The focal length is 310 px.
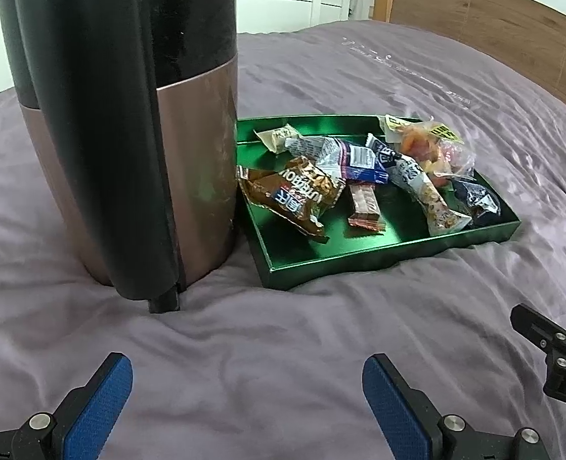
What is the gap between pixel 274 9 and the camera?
1329 mm

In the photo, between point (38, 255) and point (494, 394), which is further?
point (38, 255)

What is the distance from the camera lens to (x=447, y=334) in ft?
0.57

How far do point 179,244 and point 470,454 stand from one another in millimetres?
162

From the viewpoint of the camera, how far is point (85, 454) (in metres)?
0.05

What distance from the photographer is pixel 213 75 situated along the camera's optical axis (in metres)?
0.13

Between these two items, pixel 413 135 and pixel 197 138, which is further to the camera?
pixel 413 135

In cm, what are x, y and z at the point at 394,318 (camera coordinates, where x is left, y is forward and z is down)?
(-7.0, 18.0, 5.2)

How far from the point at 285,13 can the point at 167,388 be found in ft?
5.72

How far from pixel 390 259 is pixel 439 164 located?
0.15m

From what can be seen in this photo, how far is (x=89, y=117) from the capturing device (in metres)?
0.06

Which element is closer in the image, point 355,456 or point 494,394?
point 355,456

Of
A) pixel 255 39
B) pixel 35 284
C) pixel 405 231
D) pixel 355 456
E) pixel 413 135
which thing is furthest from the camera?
pixel 255 39

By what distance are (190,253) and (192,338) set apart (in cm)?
5.0

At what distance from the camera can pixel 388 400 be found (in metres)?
0.09

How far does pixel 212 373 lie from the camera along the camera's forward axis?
0.460 feet

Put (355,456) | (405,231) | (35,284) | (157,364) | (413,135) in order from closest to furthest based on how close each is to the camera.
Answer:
1. (355,456)
2. (157,364)
3. (35,284)
4. (405,231)
5. (413,135)

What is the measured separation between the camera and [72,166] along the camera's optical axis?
0.07 metres

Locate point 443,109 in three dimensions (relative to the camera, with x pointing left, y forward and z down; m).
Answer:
(-0.313, 0.517, -0.239)

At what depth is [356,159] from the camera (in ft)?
0.90

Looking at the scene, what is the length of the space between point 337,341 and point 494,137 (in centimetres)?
54.8

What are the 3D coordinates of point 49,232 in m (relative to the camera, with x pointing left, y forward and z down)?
(0.180, 0.195, -0.004)

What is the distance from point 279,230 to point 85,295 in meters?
0.15
